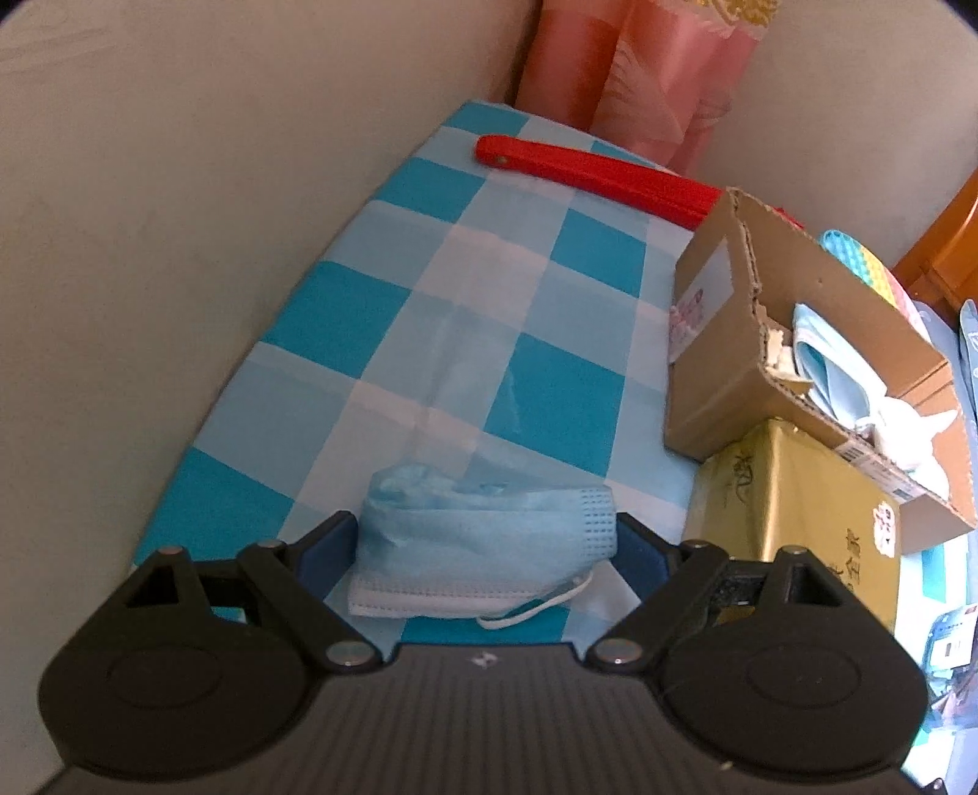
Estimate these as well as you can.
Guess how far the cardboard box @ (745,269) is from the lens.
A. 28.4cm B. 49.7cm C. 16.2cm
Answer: C
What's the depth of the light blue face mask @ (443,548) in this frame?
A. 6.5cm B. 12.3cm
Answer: B
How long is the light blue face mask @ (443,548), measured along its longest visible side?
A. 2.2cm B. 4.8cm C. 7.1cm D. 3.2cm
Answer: C
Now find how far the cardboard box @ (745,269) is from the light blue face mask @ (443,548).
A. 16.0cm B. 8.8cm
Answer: A
